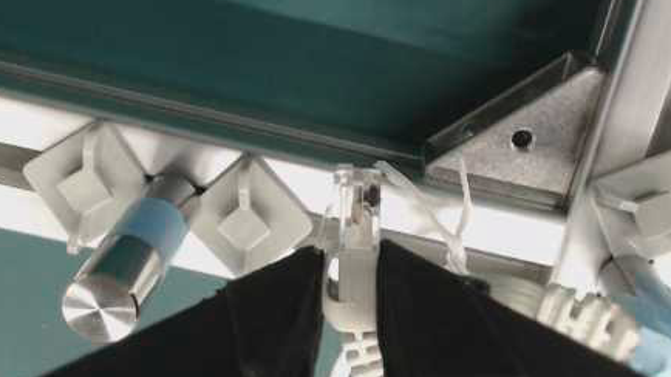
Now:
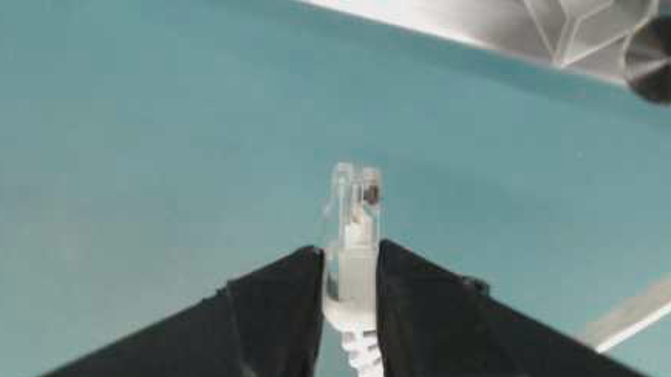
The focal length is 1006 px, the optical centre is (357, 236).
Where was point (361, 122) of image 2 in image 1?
out of view
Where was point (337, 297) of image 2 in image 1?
moved
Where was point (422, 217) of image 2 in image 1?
out of view
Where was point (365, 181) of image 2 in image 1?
moved
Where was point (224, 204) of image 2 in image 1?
out of view
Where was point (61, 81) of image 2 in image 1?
out of view
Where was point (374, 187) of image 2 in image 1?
moved
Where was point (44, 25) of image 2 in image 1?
out of view
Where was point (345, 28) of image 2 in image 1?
out of view
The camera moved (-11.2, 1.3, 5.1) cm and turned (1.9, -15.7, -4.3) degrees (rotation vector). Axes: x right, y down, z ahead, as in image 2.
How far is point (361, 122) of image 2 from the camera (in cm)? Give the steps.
In image 1: out of view, so can't triangulate
Depth ≈ 23.1 cm
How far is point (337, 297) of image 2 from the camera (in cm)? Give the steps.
In image 1: it moved, so can't triangulate
Depth ≈ 15.8 cm
